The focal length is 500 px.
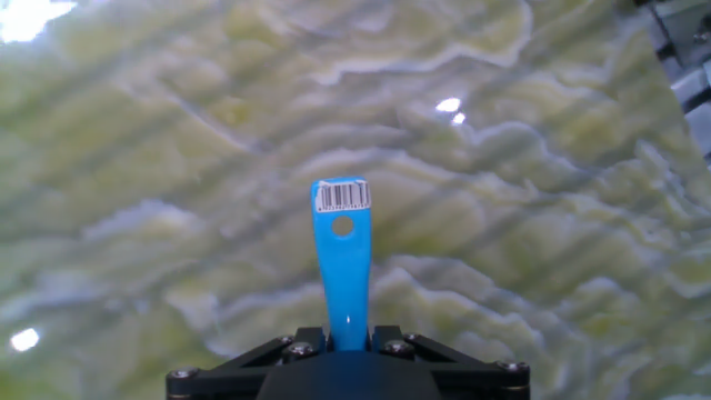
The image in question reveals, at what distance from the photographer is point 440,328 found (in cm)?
31.4

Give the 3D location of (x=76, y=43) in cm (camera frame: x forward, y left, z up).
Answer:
(27.1, 15.2, 8.1)

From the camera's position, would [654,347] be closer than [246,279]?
No

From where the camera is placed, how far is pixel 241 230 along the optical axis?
0.291 metres

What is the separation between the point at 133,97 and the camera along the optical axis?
27.7cm

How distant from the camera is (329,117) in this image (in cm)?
29.6

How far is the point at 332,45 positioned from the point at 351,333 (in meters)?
0.194

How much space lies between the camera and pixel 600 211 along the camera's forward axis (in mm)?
329

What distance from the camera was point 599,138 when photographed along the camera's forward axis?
0.326 m

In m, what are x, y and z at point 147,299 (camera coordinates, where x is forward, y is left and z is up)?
(0.284, 0.119, -0.059)

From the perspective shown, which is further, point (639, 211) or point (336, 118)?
point (639, 211)

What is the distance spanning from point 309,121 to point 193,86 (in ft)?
0.220

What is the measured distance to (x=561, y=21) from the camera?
1.039 ft

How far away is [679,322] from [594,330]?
0.064 m

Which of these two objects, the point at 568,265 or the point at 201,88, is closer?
the point at 201,88

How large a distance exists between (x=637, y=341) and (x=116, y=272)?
0.331m

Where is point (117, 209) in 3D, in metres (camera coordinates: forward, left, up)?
(0.279, 0.134, -0.008)

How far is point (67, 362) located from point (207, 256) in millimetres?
95

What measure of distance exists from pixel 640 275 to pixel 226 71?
0.295 meters

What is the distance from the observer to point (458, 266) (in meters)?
0.314

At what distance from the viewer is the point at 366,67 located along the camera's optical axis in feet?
0.977
